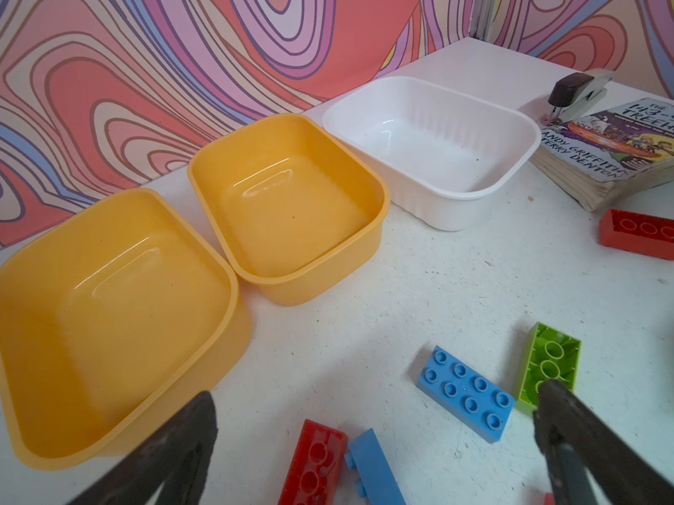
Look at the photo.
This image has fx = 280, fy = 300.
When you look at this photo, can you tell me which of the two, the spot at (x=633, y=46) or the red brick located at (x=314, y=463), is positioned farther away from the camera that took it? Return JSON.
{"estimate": "spot at (x=633, y=46)"}
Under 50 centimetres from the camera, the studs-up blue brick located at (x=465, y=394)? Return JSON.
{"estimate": true}
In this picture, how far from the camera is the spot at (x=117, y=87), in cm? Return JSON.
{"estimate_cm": 41.1}
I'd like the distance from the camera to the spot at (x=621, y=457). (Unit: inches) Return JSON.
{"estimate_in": 2.2}
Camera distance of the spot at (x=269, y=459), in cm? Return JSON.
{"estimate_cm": 22.3}
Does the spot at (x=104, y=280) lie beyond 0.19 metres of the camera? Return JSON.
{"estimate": true}
